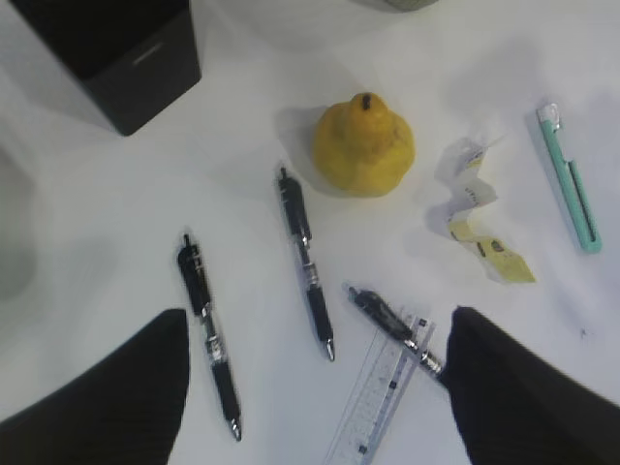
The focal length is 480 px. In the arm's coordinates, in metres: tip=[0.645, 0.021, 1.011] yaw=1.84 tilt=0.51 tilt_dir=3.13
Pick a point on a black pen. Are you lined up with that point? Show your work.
Black pen: at (190, 261)
Spot straight below the gripper: (266, 296)
Error right in the image ≈ -0.054 m
Error up in the image ≈ 0.025 m
Image right, in the arm's axes = (cos(yaw), sin(yaw)) = (cos(1.84), sin(1.84)) = (-0.266, 0.964)
Image up, in the arm's axes = (-sin(yaw), cos(yaw)) = (-0.964, -0.266)
Move = error right × image right + error up × image up = -0.054 × (-0.266, 0.964) + 0.025 × (-0.964, -0.266) = (-0.010, -0.059) m
Goal = tip + move = (0.645, 0.021) + (-0.010, -0.059) = (0.635, -0.038) m
Distance to move = √((-0.010)² + (-0.059)²) = 0.060 m
Lined up (within 0.02 m)? 0.060 ≥ 0.02, so no
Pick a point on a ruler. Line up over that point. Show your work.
Ruler: at (388, 368)
Spot straight below the gripper: (266, 296)
Error right in the image ≈ 0.093 m
Error up in the image ≈ -0.054 m
Image right, in the arm's axes = (cos(yaw), sin(yaw)) = (cos(1.84), sin(1.84)) = (-0.266, 0.964)
Image up, in the arm's axes = (-sin(yaw), cos(yaw)) = (-0.964, -0.266)
Move = error right × image right + error up × image up = 0.093 × (-0.266, 0.964) + (-0.054) × (-0.964, -0.266) = (0.027, 0.104) m
Goal = tip + move = (0.645, 0.021) + (0.027, 0.104) = (0.672, 0.125) m
Distance to move = √(0.027² + 0.104²) = 0.107 m
Lined up to begin with (within 0.02 m)? 0.107 ≥ 0.02, so no
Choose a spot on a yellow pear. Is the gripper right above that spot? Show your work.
Yellow pear: at (364, 152)
Spot straight below the gripper: (266, 296)
Error right in the image ≈ 0.060 m
Error up in the image ≈ 0.096 m
Image right, in the arm's axes = (cos(yaw), sin(yaw)) = (cos(1.84), sin(1.84)) = (-0.266, 0.964)
Image up, in the arm's axes = (-sin(yaw), cos(yaw)) = (-0.964, -0.266)
Move = error right × image right + error up × image up = 0.060 × (-0.266, 0.964) + 0.096 × (-0.964, -0.266) = (-0.109, 0.032) m
Goal = tip + move = (0.645, 0.021) + (-0.109, 0.032) = (0.536, 0.053) m
Distance to move = √((-0.109)² + 0.032²) = 0.114 m
Lined up (within 0.02 m)? 0.114 ≥ 0.02, so no
